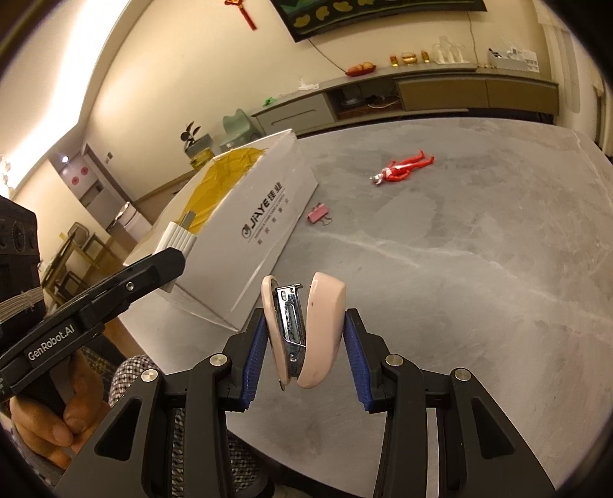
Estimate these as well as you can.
**Question:** Please report how much more distance separates the camera from the point at <449, 229> than from the point at <502, 279>. [centimetres] Use a full sentence.
**Answer:** Measured from the camera, the point at <449, 229> sits behind the point at <502, 279> by 7.0 cm.

**Question:** depth of the point at <481, 174>
[centimetres] Use a full sentence.
**Answer:** The distance from the camera to the point at <481, 174> is 28.1 cm.

**Question:** What's the difference between how far the point at <121, 235> is and how far the point at <361, 298> is from the camera (centimetres)? Use a full sentence.
**Answer:** The distance from the camera to the point at <121, 235> minus the distance to the point at <361, 298> comes out to 302.5 cm.

